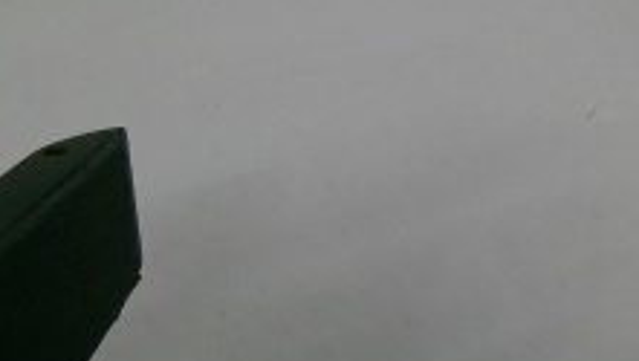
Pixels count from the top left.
1. Now determine: pixel (519, 333) or pixel (264, 105), which is farther from the camera?
Pixel (264, 105)
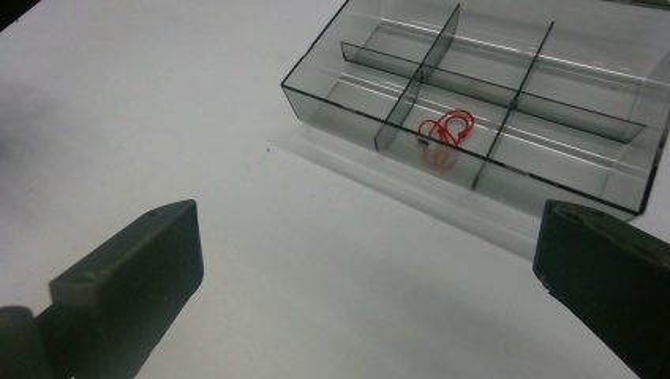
2. Now determine: pixel (294, 285) or pixel (226, 198), which is farther from the camera?
Pixel (226, 198)
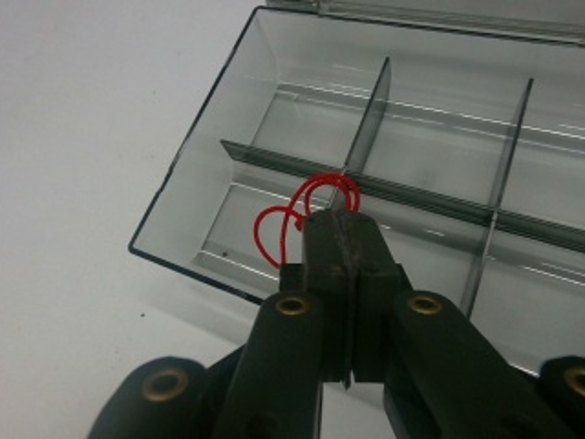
3. Now determine: pixel (329, 66) or pixel (503, 128), which is farther from the camera?
Pixel (329, 66)
